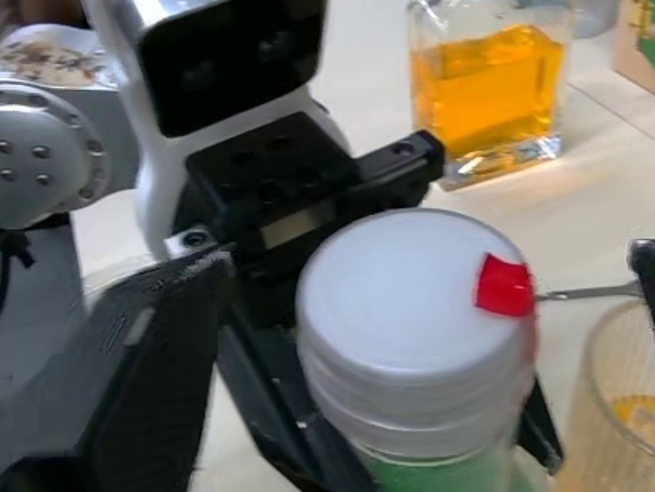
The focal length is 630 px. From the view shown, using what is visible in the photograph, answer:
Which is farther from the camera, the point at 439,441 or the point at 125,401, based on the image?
the point at 439,441

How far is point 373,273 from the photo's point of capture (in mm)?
105

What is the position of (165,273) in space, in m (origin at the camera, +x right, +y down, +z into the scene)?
(-0.022, 0.004, 0.088)

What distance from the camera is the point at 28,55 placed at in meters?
0.23

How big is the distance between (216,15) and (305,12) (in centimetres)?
2.1

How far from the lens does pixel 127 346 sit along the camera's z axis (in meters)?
0.07

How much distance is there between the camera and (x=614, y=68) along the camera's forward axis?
49.4 cm

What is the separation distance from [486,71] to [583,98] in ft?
0.49

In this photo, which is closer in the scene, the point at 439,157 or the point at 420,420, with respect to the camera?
the point at 420,420

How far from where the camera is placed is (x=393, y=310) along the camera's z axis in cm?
9.6

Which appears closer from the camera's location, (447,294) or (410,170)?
(447,294)

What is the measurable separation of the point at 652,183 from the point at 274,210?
1.118 feet

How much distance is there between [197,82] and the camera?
5.22 inches

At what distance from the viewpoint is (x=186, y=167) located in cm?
15.6

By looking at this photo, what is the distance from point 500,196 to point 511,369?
0.33 meters

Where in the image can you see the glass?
(652, 481)

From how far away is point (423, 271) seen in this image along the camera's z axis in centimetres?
10.2

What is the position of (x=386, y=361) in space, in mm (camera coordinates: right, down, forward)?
(8, 16, 89)
